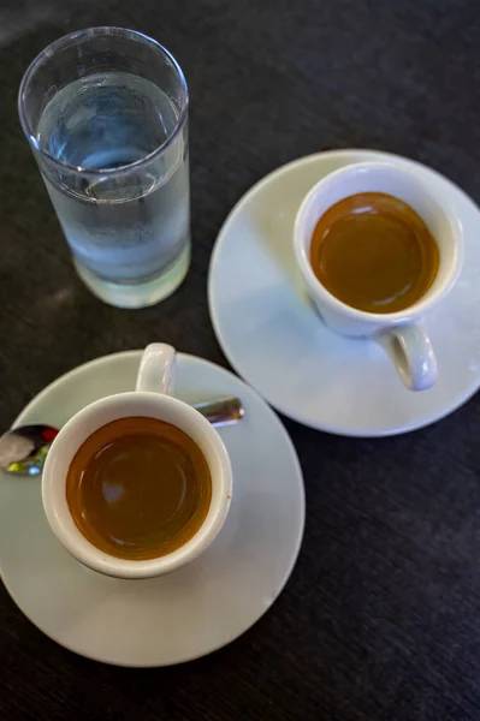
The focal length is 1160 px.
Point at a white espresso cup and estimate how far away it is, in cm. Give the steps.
Position in the image: (148, 409)
Endpoints: (105, 572), (172, 349)
Span in the image = sqrt((172 - 105)**2 + (572 - 349)**2) = 233 px
True span ~ 8.1 cm
Depth = focal length * true span / span in the image = 1160 * 8.1 / 233 = 40.3 cm
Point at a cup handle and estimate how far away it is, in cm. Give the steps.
Position in the image: (413, 356)
Endpoints: (402, 326), (425, 389)
Span in the image = sqrt((425 - 402)**2 + (389 - 326)**2) = 67 px
True span ~ 2.5 cm
Depth = focal length * true span / span in the image = 1160 * 2.5 / 67 = 43.3 cm
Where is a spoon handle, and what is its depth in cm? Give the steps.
Position in the image: (221, 410)
Endpoints: (194, 407), (244, 410)
Span in the image = sqrt((244 - 194)**2 + (410 - 407)**2) = 50 px
True span ~ 1.9 cm
Depth = focal length * true span / span in the image = 1160 * 1.9 / 50 = 44.1 cm
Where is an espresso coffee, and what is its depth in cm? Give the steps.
Position in the image: (138, 488)
Endpoints: (67, 500), (209, 476)
Span in the image = sqrt((209 - 67)**2 + (500 - 476)**2) = 144 px
True span ~ 5.3 cm
Depth = focal length * true span / span in the image = 1160 * 5.3 / 144 = 42.7 cm
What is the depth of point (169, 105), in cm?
43.9
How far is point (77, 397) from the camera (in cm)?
44.6
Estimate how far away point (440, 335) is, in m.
0.465
